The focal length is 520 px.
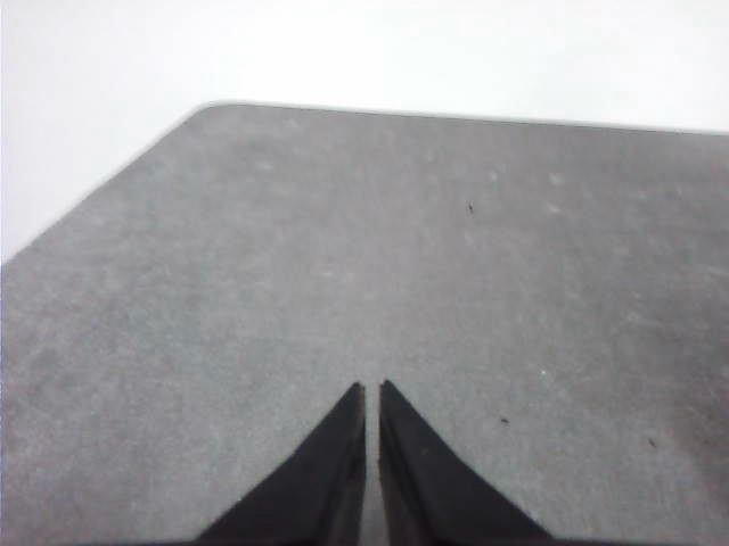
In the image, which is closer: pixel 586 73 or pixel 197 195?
pixel 197 195

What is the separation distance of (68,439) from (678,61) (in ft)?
2.442

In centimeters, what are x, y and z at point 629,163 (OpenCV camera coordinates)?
(28.9, -12.5, 58.7)

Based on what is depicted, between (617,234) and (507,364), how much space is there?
21.0 centimetres

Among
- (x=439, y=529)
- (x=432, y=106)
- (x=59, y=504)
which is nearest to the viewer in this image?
(x=439, y=529)

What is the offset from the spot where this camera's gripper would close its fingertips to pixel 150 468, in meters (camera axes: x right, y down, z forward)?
(-0.103, 0.060, 0.115)

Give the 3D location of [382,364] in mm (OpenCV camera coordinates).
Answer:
(5, 53, 300)

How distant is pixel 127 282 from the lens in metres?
0.359

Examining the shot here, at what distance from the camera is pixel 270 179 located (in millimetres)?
514

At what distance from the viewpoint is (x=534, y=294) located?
0.365 m

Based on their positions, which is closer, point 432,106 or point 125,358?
point 125,358

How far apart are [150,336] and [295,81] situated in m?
0.477

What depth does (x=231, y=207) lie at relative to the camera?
460mm

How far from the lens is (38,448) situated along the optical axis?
0.245m

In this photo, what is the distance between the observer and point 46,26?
67.0 cm

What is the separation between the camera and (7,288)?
13.73 inches

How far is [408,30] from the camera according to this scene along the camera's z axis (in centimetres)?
64.7

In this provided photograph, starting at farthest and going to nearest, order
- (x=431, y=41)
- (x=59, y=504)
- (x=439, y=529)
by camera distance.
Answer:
(x=431, y=41)
(x=59, y=504)
(x=439, y=529)

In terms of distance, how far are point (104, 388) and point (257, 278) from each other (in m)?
0.124

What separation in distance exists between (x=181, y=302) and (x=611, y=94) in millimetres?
601

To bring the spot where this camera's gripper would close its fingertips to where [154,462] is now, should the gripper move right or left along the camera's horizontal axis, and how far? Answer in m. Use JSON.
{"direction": "left", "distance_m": 0.102}

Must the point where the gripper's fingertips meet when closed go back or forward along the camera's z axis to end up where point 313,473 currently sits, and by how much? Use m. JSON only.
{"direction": "back", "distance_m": 0.040}

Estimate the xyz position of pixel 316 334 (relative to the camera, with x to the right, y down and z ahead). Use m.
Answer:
(-0.035, 0.038, 0.320)

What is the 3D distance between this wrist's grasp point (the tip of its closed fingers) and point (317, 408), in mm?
156

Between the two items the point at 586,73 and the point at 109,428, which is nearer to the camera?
the point at 109,428

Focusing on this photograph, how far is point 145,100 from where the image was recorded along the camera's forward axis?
715 mm

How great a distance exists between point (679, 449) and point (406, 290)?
0.600 feet
